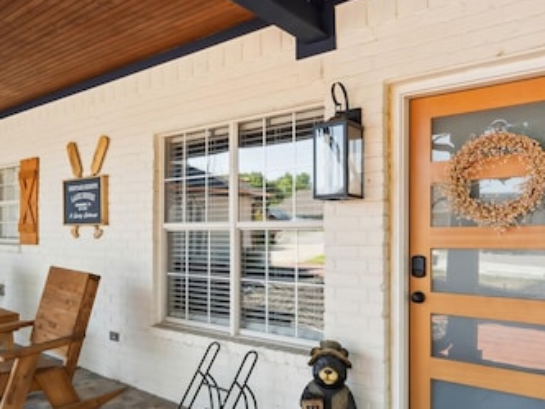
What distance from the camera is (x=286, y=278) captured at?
355 cm

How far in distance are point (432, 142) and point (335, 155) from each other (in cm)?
55

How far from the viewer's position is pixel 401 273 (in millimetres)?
3005

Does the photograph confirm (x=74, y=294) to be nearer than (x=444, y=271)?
No

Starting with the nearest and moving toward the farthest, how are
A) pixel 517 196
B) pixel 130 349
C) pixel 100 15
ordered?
pixel 517 196 → pixel 100 15 → pixel 130 349

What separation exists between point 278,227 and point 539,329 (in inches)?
64.5

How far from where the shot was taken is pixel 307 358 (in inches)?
128

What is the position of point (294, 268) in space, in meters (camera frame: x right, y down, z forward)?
(0.14, 0.44, 3.51)

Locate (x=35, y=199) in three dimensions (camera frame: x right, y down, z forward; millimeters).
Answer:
(-2598, -53, 5376)

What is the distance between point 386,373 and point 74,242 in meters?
3.32

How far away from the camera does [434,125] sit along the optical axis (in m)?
3.05

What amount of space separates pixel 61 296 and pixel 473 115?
312 cm

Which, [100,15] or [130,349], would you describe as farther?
[130,349]

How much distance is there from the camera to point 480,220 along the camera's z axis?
2851mm

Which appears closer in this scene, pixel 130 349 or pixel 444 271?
pixel 444 271

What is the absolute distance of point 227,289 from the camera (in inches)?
153

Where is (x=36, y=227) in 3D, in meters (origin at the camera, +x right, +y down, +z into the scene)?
(-2.58, 0.25, 5.36)

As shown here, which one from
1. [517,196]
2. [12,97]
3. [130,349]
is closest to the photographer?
[517,196]

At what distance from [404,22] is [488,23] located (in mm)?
434

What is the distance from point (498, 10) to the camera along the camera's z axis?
9.02 ft

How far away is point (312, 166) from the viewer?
3.34 metres

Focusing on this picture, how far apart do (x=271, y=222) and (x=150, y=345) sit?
156 cm

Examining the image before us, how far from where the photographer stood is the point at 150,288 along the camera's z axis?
4210 mm
